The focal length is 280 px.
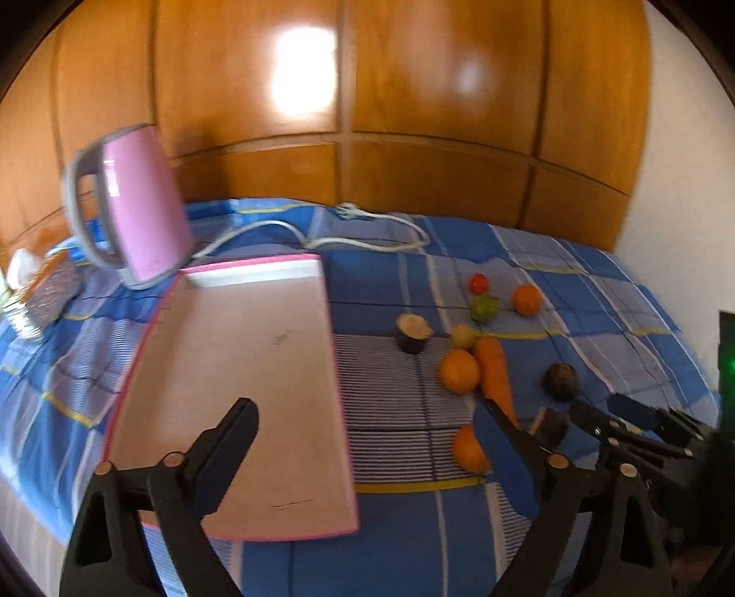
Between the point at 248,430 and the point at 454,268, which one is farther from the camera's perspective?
the point at 454,268

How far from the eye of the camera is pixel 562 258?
443 mm

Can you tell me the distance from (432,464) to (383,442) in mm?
40

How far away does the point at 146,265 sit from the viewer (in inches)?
12.30

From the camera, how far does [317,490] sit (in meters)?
0.16

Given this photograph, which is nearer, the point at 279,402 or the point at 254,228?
the point at 279,402

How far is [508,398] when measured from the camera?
20.8 centimetres

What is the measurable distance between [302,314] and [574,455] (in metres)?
0.30

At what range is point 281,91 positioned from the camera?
0.35 m

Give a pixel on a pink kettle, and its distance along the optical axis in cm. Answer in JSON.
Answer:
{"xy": [133, 207], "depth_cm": 26.1}

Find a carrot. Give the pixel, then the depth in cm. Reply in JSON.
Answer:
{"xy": [494, 372], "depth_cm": 22.3}

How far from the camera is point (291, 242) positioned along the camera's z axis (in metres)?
0.42

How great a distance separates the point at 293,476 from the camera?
0.552 feet

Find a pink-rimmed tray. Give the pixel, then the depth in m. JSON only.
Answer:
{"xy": [239, 368], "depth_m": 0.236}

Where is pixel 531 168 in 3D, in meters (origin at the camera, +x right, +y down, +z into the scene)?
(0.347, -0.316, 0.450)

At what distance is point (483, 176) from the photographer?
47.1 cm

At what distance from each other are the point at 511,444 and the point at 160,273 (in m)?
0.45

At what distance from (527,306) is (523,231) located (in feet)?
1.00

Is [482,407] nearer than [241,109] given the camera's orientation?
Yes

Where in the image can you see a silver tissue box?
[42, 290]

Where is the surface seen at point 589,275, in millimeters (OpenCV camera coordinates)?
(430, -86, 411)
